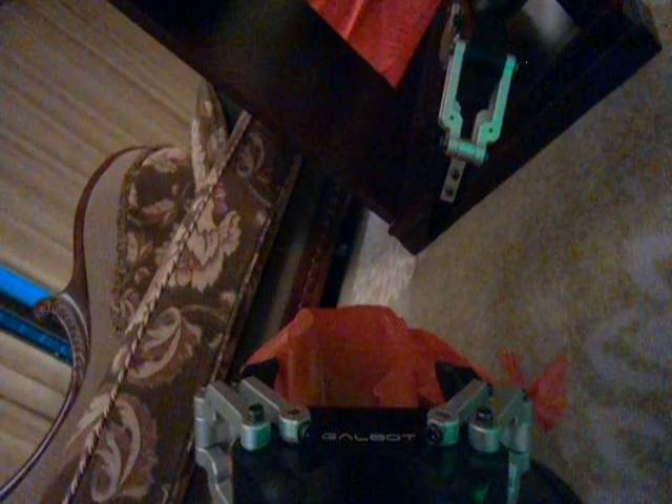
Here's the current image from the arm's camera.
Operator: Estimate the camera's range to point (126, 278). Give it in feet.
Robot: 4.5
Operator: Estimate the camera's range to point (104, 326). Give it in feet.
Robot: 4.9
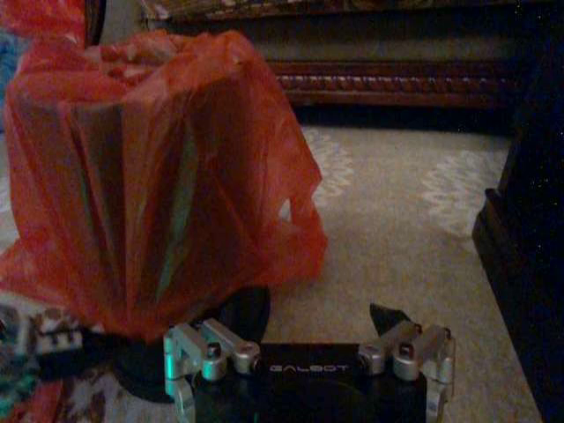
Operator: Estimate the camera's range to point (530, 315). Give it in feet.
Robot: 1.1
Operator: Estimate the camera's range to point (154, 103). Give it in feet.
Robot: 0.7
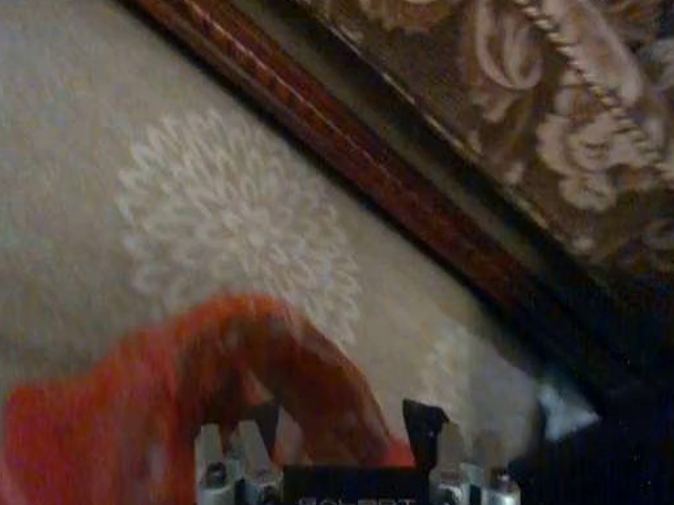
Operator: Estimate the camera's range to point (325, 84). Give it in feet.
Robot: 2.5
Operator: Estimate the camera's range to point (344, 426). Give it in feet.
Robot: 1.2
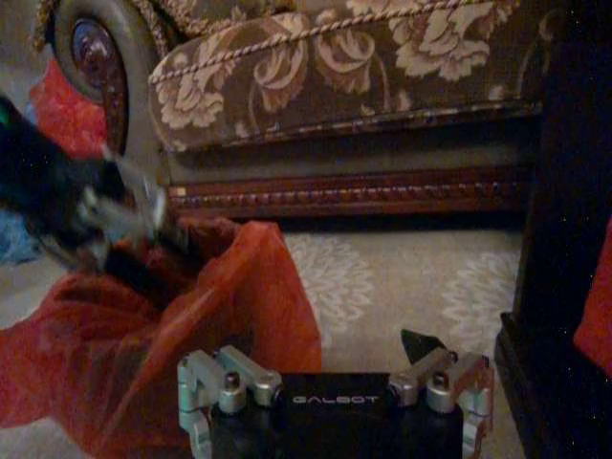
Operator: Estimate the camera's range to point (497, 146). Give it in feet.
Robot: 2.5
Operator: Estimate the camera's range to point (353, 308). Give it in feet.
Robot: 2.3
